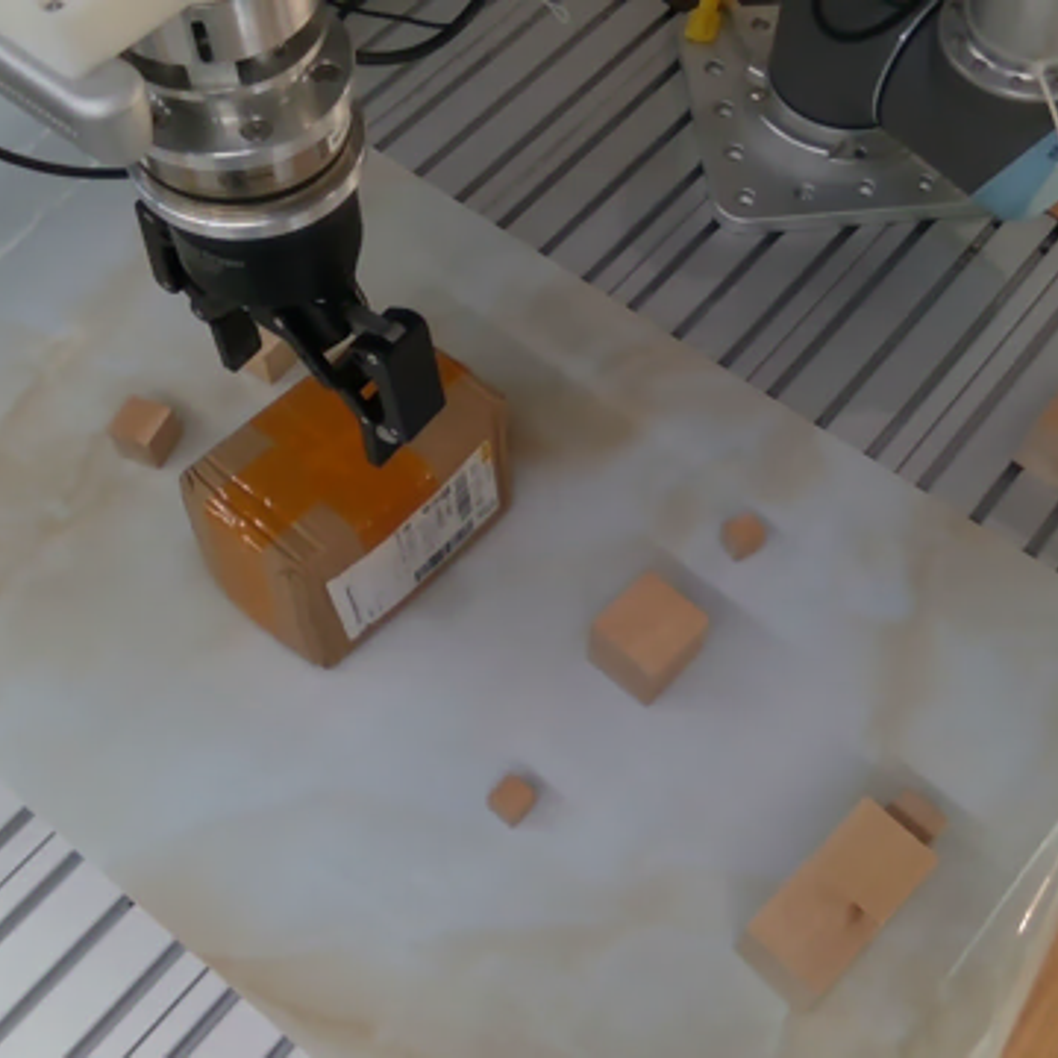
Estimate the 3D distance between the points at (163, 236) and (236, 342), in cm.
7.2
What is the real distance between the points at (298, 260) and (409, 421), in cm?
9.0
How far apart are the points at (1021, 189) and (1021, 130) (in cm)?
3.7
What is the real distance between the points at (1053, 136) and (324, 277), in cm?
52.7
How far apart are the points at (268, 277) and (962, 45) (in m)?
0.522
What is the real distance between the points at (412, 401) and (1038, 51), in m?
0.470
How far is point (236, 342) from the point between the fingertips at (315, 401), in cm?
4.7
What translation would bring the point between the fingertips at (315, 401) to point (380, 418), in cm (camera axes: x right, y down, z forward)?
3.9, 1.3, -5.8
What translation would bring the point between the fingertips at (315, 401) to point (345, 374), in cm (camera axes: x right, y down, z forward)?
2.6, -0.5, -7.2
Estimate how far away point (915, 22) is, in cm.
89.0
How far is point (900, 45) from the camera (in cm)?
89.6
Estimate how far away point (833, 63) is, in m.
0.940
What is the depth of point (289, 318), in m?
0.560
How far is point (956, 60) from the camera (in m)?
0.843
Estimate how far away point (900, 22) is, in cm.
89.5
